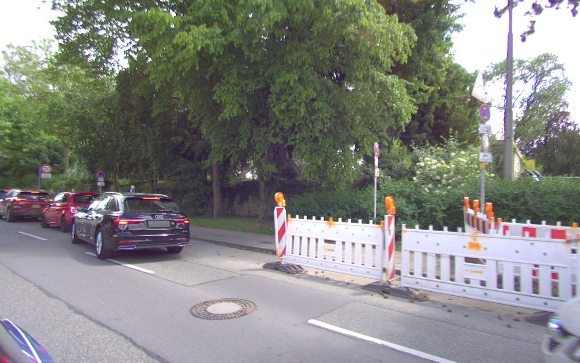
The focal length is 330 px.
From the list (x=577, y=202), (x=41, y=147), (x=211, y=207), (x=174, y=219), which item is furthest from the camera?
(x=41, y=147)

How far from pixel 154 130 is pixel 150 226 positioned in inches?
476

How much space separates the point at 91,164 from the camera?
2522 centimetres

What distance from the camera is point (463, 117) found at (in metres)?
23.6

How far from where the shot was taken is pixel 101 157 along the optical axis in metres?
25.7

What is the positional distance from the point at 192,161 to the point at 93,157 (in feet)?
24.6

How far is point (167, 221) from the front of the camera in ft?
23.4

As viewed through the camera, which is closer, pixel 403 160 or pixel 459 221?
pixel 459 221

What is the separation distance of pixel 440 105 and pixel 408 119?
1560cm

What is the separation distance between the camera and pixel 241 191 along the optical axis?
63.5 feet

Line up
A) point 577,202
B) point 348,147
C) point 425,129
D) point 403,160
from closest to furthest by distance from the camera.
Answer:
point 577,202 < point 348,147 < point 403,160 < point 425,129

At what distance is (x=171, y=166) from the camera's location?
18.7m

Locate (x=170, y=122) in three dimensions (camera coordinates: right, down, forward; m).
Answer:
(-7.09, -3.42, 19.95)

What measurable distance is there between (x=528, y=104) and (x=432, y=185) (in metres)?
67.1

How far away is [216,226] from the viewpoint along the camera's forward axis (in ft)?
44.6

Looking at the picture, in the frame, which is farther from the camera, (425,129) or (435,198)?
(425,129)

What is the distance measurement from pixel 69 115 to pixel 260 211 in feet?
40.9

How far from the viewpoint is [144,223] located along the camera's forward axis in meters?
7.05

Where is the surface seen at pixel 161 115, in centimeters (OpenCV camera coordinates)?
(-679, -339, 1776)

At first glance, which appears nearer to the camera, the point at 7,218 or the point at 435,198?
the point at 435,198

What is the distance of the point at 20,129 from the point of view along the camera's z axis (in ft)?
128

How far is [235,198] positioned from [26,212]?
992 centimetres

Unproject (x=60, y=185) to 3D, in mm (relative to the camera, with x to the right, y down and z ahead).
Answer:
(-23038, 347, 33889)
